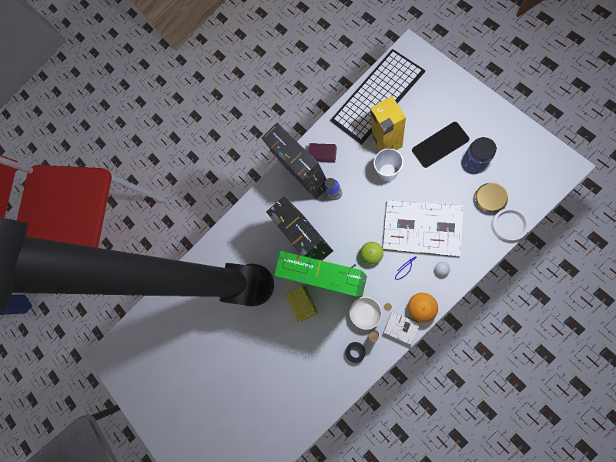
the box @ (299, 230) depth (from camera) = 0.93 m
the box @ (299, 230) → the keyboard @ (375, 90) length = 0.55 m
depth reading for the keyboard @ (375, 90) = 1.17 m
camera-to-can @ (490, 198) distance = 1.03 m
